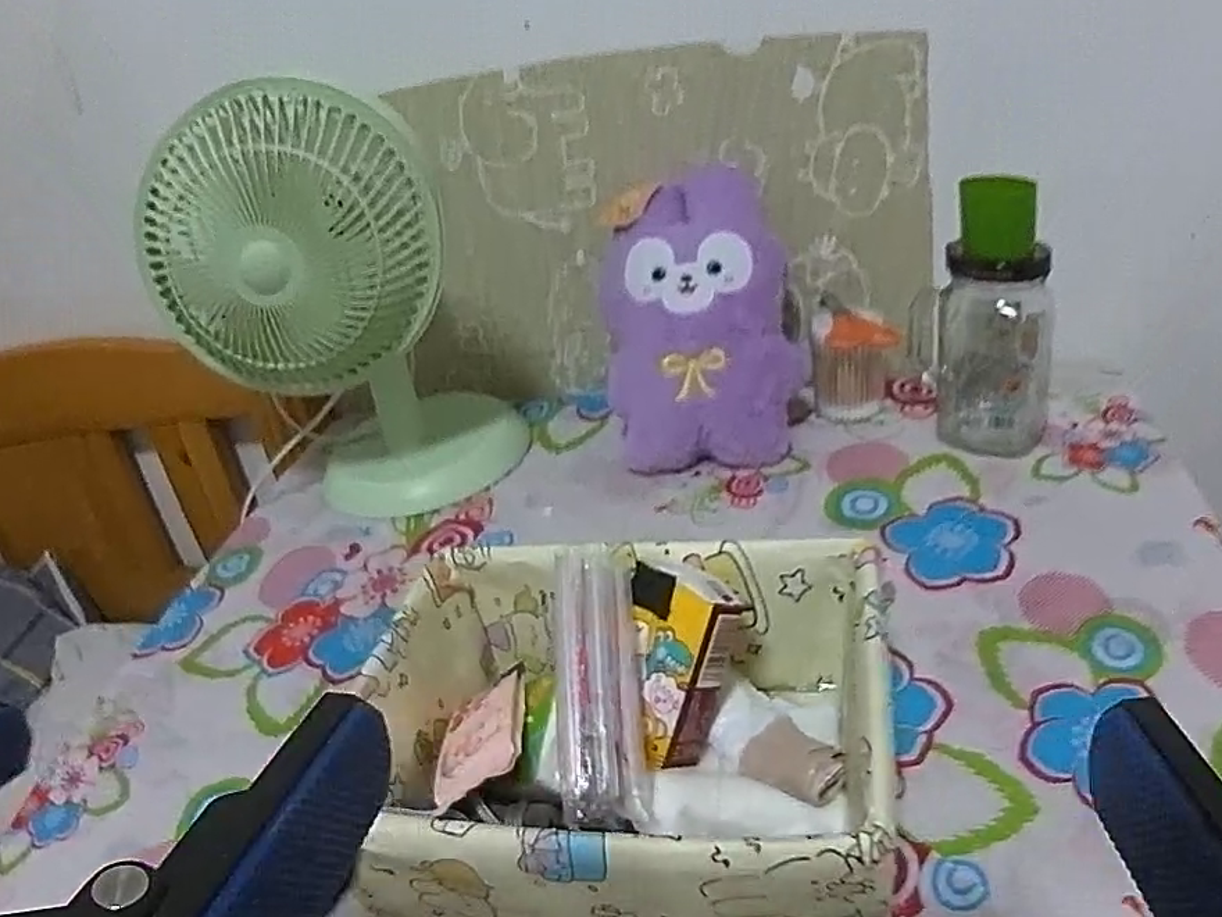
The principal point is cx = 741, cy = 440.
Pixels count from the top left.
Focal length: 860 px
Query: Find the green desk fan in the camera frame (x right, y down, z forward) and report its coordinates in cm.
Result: (-26.5, -14.4, 43.8)
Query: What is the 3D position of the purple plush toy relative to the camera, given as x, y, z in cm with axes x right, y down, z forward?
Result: (-1.8, -6.0, 57.3)
